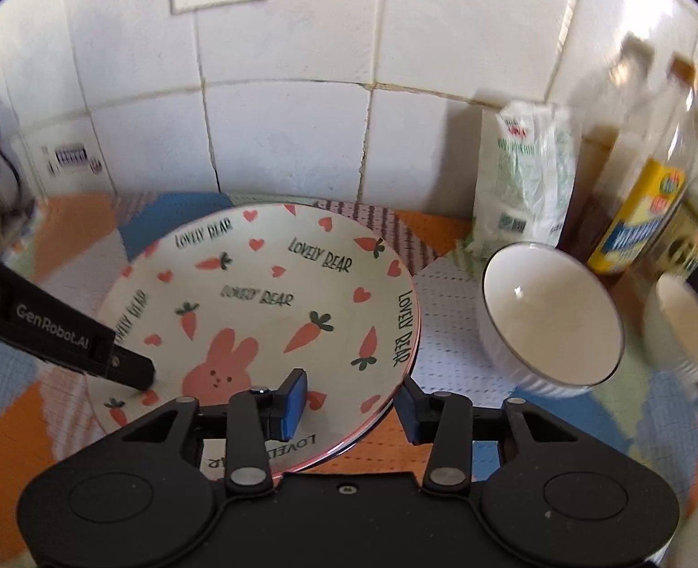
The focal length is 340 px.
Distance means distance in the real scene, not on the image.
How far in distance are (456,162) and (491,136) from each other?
0.06 m

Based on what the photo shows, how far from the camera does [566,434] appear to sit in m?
0.07

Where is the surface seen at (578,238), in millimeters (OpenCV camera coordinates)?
(232, -50, 281)

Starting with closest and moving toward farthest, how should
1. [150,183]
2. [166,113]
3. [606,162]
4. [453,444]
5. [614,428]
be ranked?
[453,444], [614,428], [606,162], [166,113], [150,183]

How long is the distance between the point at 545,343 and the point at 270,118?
30.3 cm

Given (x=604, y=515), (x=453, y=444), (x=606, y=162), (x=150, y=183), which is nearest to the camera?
(x=604, y=515)

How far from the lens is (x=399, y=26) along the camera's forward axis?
20.1 cm

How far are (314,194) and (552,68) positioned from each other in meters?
0.26

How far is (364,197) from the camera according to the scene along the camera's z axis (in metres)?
0.33

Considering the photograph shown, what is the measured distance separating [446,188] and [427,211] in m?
0.03

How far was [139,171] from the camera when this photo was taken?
314 millimetres

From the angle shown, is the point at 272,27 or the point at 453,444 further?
the point at 272,27

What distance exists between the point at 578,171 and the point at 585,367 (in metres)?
0.19

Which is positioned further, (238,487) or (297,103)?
(297,103)

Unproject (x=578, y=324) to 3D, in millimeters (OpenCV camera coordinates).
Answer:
(179, 29, 216)

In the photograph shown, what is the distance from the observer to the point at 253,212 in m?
0.22

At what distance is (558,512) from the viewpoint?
1.56 inches

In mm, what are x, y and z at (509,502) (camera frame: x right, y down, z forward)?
(29, 38, 45)

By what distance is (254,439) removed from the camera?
68 millimetres

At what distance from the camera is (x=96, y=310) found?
23.4 centimetres

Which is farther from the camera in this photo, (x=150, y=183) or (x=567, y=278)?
(x=150, y=183)

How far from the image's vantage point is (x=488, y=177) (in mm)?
258

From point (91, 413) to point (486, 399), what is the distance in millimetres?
288
